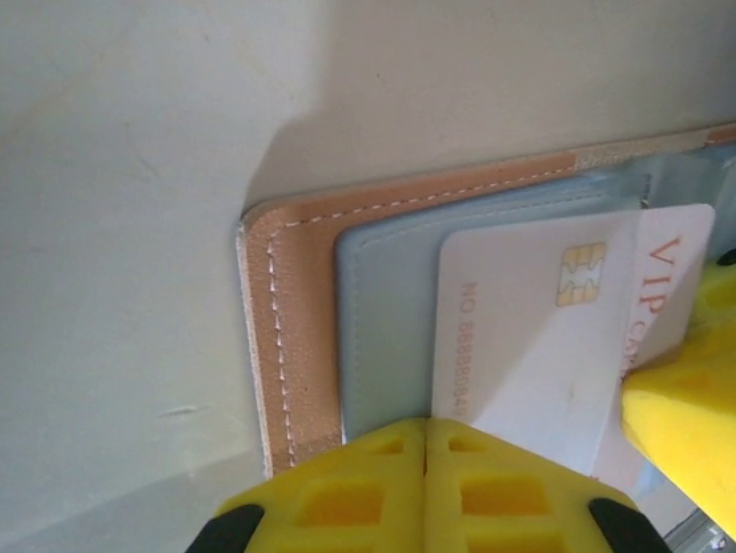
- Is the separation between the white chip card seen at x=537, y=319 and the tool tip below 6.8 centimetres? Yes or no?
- Yes
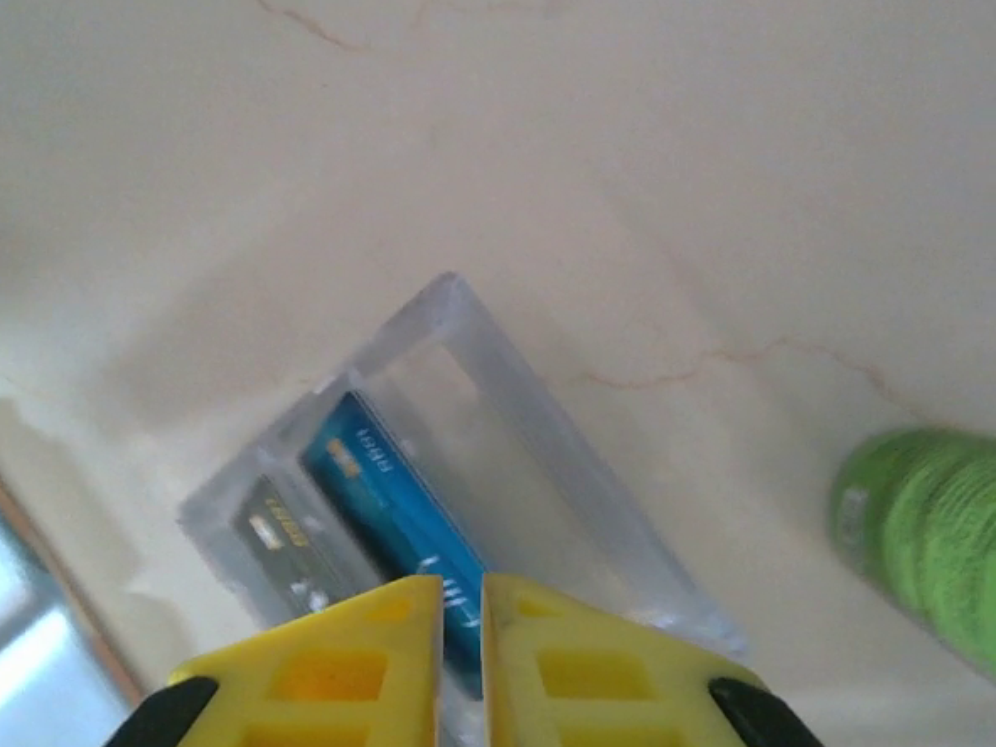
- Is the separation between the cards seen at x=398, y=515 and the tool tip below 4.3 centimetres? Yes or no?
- No
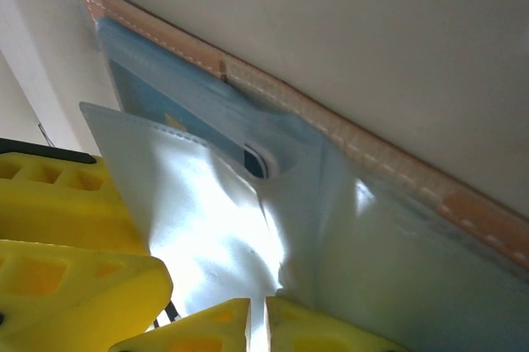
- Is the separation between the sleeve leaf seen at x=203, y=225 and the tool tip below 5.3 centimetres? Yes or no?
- Yes
